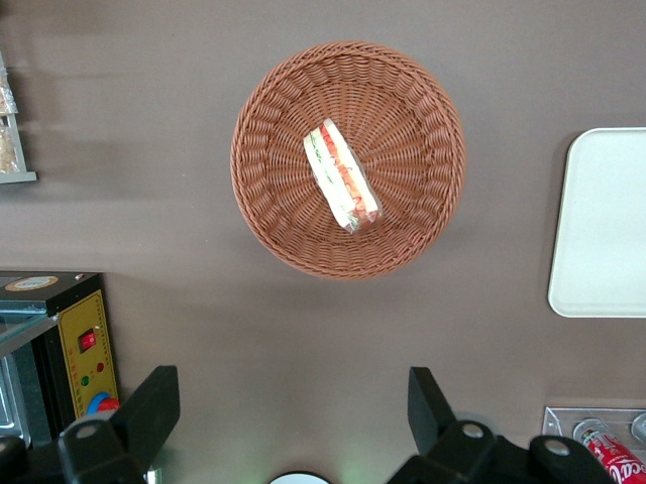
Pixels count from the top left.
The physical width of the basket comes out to 11.4 inches.
